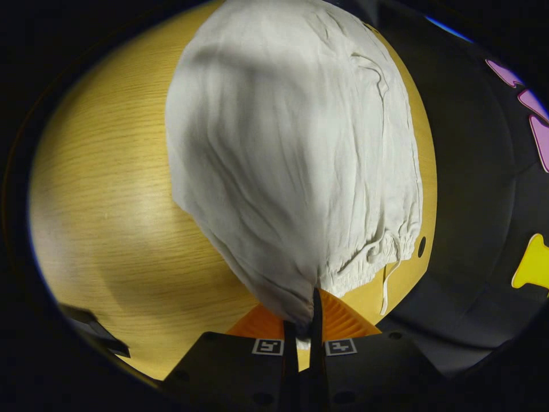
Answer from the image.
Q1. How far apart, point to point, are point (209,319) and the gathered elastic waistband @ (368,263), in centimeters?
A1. 15.9 cm

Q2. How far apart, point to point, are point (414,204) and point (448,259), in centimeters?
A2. 33.2 cm

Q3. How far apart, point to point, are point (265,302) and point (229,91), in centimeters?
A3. 14.7 cm

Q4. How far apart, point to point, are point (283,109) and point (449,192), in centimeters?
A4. 49.9 cm

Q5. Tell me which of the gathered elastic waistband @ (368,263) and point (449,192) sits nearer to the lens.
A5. the gathered elastic waistband @ (368,263)

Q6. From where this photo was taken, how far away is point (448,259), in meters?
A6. 0.301 m

